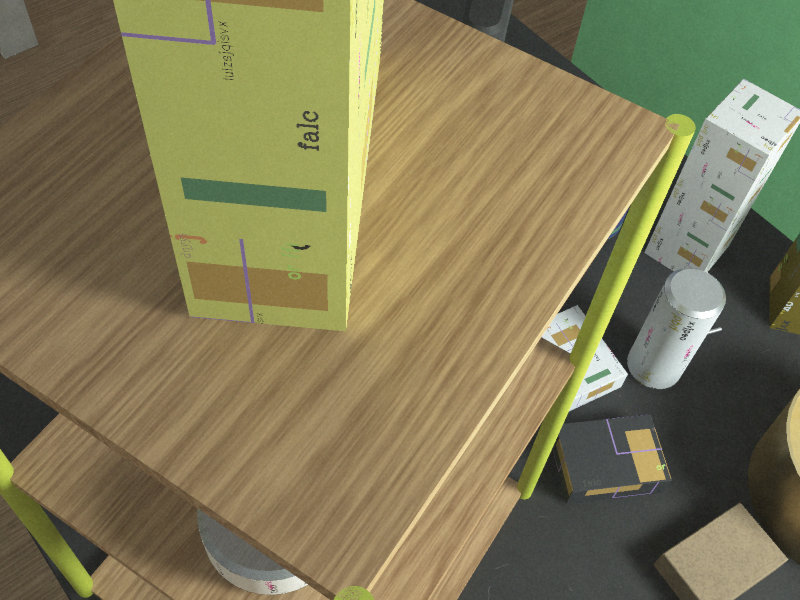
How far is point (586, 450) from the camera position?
828mm

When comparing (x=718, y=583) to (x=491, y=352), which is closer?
(x=491, y=352)

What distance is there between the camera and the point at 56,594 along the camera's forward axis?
1.453m

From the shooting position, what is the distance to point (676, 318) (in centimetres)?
80.3

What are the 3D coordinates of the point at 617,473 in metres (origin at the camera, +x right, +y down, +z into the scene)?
(0.190, 0.152, 0.818)

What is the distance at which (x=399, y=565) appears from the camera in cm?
55.3

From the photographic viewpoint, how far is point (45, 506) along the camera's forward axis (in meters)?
0.564

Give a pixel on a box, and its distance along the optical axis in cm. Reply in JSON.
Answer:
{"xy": [722, 177], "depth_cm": 85.7}

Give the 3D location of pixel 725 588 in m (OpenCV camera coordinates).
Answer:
(0.267, 0.236, 0.765)

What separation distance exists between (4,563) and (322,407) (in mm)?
1320

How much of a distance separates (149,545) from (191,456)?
23.6 centimetres

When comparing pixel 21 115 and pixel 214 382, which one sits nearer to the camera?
pixel 214 382

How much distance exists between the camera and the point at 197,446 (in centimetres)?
34.5

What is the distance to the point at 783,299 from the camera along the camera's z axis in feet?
3.028

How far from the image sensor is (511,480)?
0.829 meters

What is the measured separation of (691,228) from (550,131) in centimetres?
52.5

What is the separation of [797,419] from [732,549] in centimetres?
17.1

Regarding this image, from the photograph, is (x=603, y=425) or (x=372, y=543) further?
(x=603, y=425)
